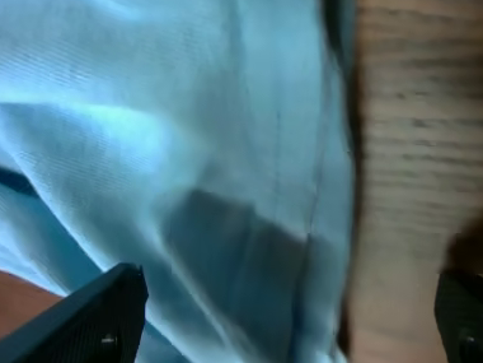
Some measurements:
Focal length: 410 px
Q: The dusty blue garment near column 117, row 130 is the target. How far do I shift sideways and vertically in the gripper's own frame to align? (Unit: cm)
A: Left 4 cm / up 3 cm.
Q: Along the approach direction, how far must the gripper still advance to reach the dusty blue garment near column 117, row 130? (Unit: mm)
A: About 24 mm.
